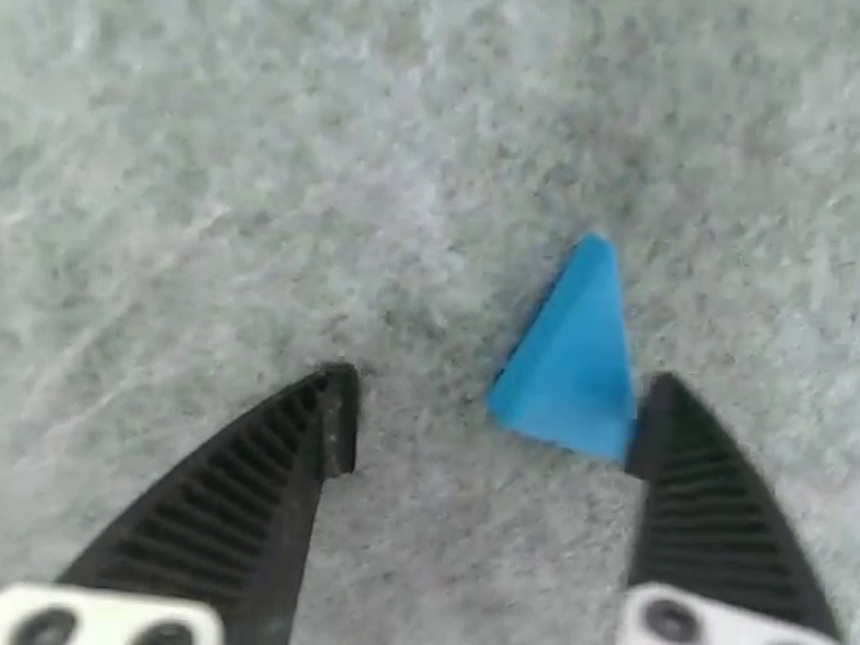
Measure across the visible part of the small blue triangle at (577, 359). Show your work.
Actual size: about 3.7 cm
Opposite edges: (552, 442), (613, 247)
Apparent size = sqrt((613 - 552)^2 + (442 - 247)^2) = 204 px
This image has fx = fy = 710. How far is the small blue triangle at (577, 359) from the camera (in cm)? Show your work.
Depth = focal length * actual size / apparent size = 710 * 3.7 / 204 = 12.9 cm
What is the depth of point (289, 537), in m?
0.09
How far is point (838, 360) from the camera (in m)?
0.16
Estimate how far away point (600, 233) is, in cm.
12.6
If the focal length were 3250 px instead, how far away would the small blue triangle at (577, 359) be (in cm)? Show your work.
Depth = focal length * actual size / apparent size = 3250 * 3.7 / 204 = 58.9 cm
